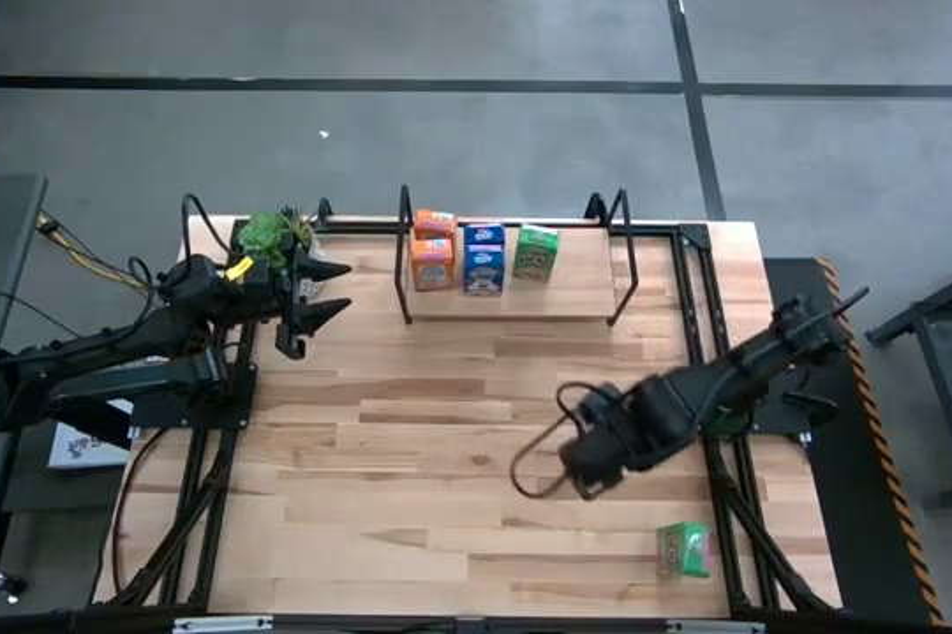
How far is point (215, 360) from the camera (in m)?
0.93
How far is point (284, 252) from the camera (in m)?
0.79
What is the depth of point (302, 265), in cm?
78.4
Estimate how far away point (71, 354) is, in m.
0.74
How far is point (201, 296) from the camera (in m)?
0.72
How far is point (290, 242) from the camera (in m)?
0.80
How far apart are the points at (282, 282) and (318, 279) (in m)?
0.05
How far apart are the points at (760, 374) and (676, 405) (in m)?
0.10
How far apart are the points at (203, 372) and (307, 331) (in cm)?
25.2
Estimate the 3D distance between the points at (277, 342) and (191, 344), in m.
0.14
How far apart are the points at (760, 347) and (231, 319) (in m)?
0.67
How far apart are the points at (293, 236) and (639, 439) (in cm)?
53.1
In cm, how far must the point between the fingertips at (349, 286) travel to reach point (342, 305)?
3.1
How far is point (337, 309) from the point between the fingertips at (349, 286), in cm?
3.7
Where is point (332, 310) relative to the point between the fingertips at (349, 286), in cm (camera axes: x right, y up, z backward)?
-2.2, -3.4, 1.2
